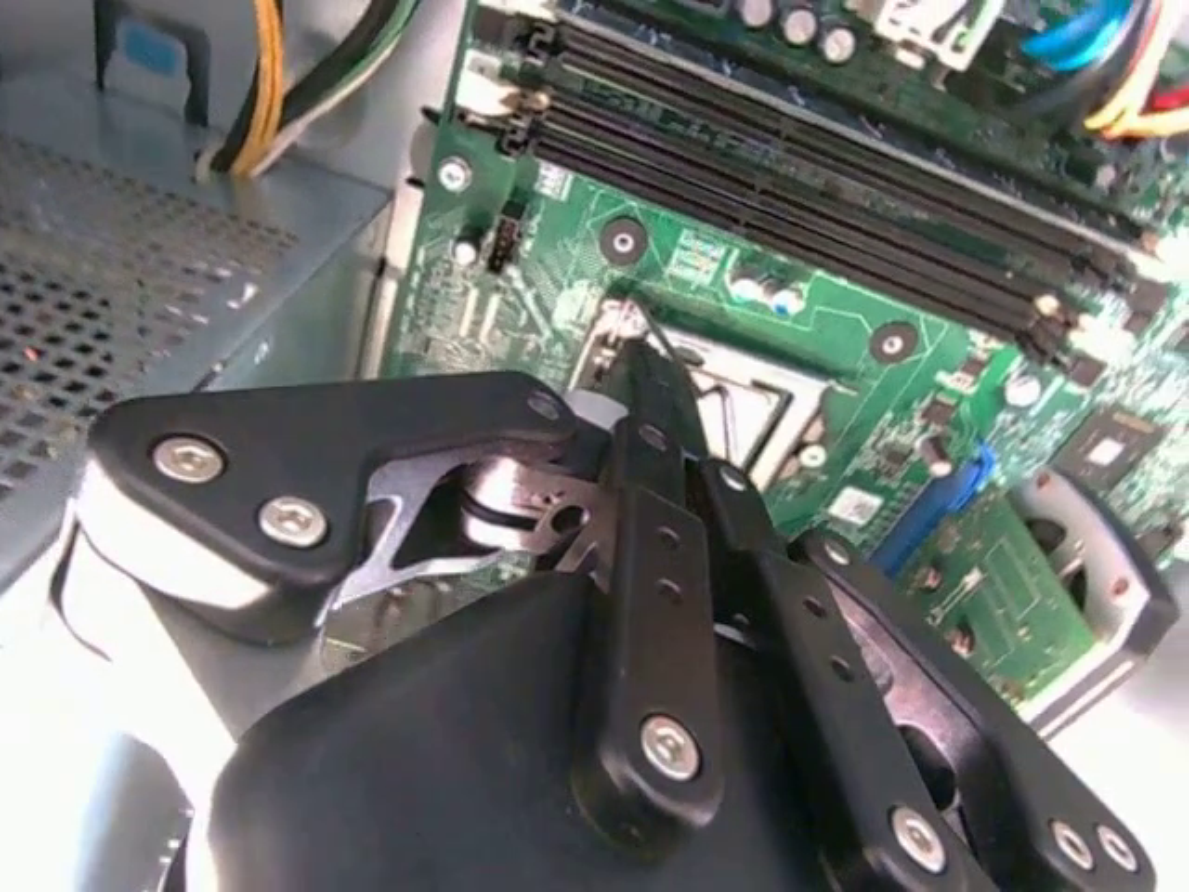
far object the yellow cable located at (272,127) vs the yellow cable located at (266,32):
the yellow cable located at (272,127)
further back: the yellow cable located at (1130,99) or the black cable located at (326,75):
the black cable
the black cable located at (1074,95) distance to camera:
13 centimetres
